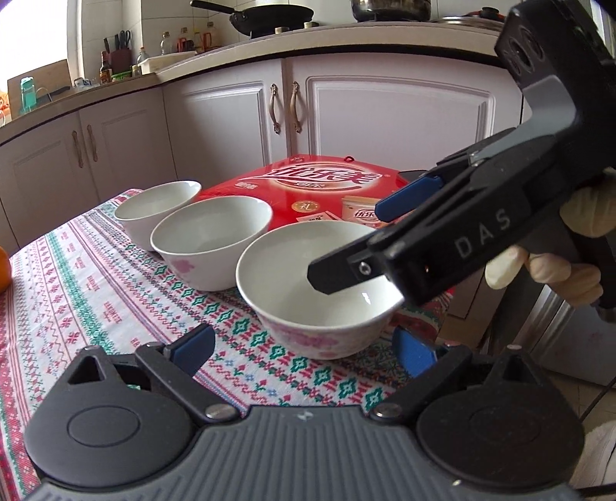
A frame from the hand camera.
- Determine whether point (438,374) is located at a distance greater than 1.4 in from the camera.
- yes
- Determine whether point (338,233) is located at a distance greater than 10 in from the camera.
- no
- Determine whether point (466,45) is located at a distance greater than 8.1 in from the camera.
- yes
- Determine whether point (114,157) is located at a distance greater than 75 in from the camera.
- no
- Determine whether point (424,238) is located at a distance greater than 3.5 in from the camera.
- no
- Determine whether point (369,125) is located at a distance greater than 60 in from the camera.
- no
